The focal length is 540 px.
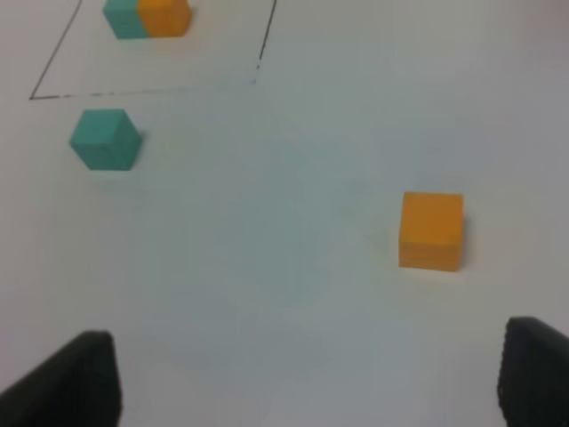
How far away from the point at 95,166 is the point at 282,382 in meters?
0.260

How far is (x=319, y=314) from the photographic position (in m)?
0.369

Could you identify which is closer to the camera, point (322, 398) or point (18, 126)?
point (322, 398)

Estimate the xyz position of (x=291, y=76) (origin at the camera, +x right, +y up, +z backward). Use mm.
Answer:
(4, 131, -513)

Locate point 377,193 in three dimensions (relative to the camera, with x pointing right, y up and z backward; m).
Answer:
(0.070, 0.016, -0.418)

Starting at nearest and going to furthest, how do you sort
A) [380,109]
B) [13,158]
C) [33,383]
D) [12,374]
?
[33,383], [12,374], [380,109], [13,158]

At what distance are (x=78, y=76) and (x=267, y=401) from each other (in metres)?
0.402

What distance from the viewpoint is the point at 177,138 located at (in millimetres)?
491

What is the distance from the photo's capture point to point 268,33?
55.6cm

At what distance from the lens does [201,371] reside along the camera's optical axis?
0.361 m

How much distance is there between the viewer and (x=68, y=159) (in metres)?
0.499

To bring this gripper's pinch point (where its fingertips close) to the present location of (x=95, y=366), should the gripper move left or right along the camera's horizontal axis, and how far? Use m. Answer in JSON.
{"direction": "left", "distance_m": 0.040}

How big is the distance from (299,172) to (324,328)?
0.454 feet

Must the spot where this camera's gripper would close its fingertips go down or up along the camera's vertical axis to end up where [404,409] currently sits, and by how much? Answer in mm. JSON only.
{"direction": "down", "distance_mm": 87}

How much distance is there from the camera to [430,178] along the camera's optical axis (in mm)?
417

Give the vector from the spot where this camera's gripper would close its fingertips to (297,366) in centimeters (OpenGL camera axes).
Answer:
(0.5, -6.9, -23.1)

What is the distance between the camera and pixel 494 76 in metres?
0.468

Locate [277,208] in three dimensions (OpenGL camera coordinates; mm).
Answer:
(-7, 4, -426)

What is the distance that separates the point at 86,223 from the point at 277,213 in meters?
0.161

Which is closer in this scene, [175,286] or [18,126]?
[175,286]

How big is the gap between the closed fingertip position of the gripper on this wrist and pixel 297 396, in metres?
0.236

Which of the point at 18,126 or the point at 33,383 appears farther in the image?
the point at 18,126

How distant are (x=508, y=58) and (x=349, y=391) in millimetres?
322

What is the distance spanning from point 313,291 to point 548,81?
0.879 feet

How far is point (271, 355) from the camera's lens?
35.8 centimetres

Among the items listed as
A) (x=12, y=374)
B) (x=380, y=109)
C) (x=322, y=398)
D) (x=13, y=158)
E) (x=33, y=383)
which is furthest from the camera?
(x=13, y=158)

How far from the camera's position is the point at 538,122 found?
43.1 centimetres
